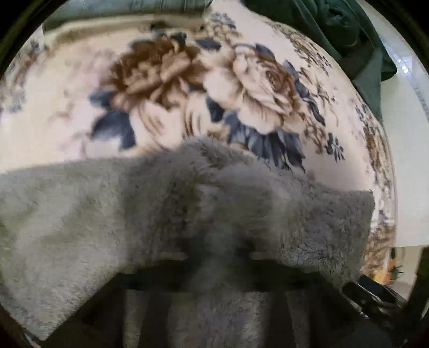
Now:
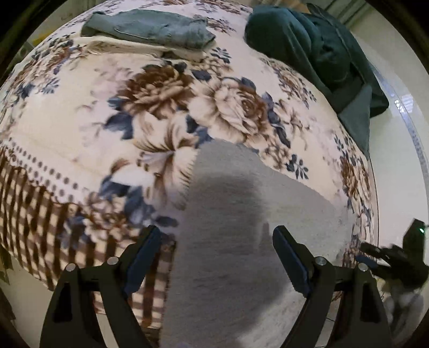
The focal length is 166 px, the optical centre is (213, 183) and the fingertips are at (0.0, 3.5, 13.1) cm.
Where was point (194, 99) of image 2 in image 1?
[209, 75]
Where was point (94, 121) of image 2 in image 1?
[75, 131]
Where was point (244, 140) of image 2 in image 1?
[281, 123]
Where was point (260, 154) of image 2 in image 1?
[300, 139]
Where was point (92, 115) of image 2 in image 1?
[72, 124]
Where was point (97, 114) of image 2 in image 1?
[77, 120]
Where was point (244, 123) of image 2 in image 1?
[276, 100]
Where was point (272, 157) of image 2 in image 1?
[312, 139]
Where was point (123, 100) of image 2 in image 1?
[110, 93]
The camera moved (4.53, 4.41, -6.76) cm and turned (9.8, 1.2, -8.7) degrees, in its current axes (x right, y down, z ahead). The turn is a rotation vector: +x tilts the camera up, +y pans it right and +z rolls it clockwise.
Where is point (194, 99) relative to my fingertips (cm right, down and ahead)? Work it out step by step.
Same point in image 1: (209, 75)
Lens distortion: too large to triangulate
Depth by eye: about 27.9 cm
Right of the camera: about -3.5 cm
Down from the camera: about -15.5 cm
From the fingertips = (right, down, depth) - fingertips = (-3.5, -15.5, 27.9) - (0.0, 3.5, 13.1) = (-3.5, -19.0, 14.8) cm
If I closed now, would that point be between the fingertips? no
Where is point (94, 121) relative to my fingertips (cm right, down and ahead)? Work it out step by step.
Same point in image 1: (75, 131)
Lens distortion: too large to triangulate
Depth by eye: about 20.6 cm
Right of the camera: about -19.5 cm
Down from the camera: about -10.2 cm
From the fingertips = (right, down, depth) - fingertips = (-19.5, -10.2, 20.6) - (0.0, 3.5, 13.1) = (-19.5, -13.7, 7.5) cm
If I closed now, would that point be between the fingertips? no
